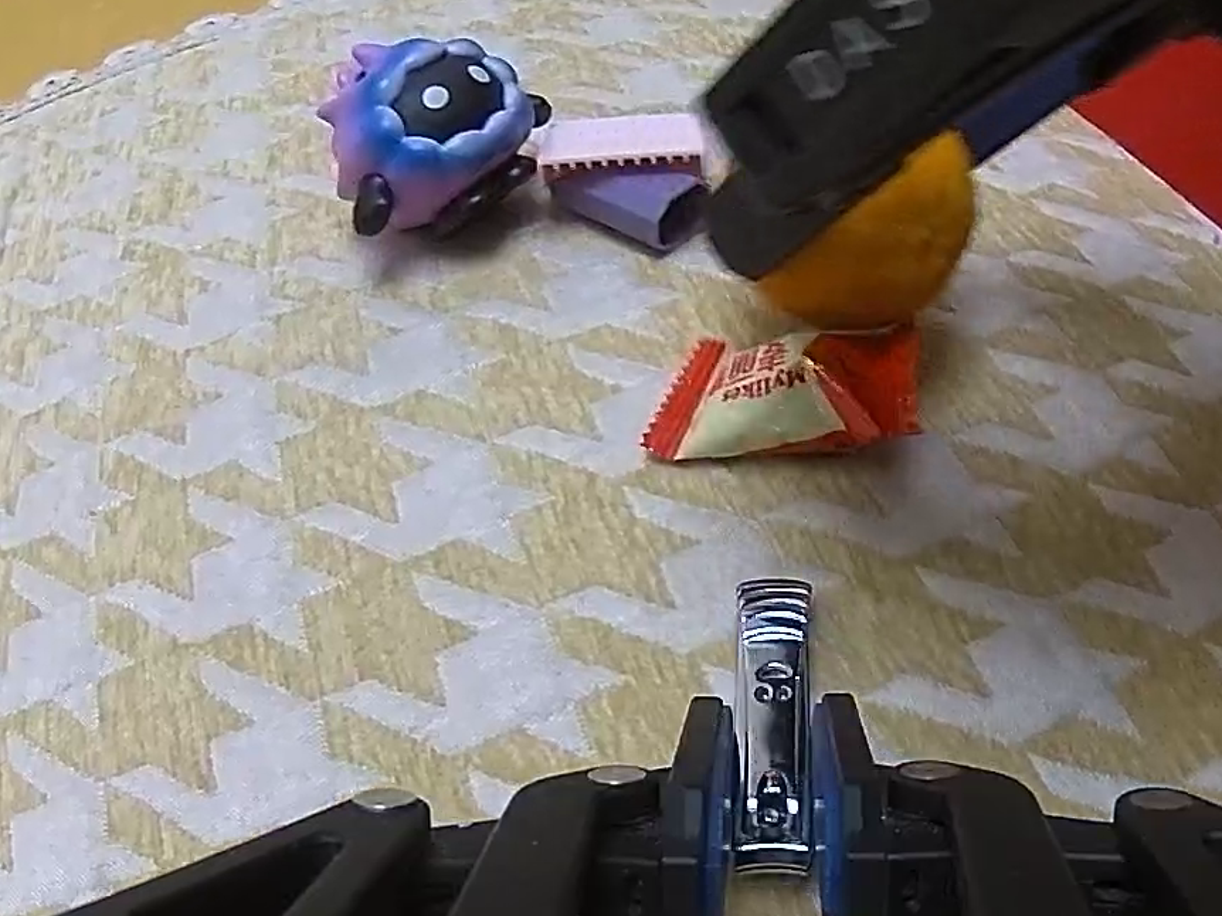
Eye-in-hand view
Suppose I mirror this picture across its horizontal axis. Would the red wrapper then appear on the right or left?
Right.
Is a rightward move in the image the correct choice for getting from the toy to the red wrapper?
Yes.
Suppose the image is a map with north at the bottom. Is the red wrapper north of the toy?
Yes.
